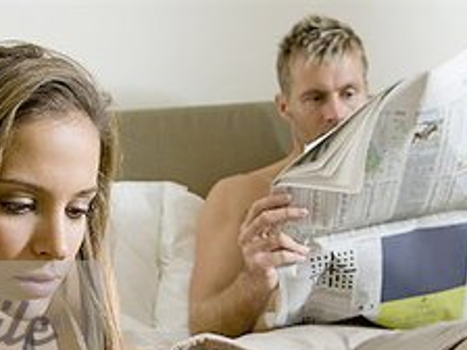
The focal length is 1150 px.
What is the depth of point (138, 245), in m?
1.805
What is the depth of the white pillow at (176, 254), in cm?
179.7
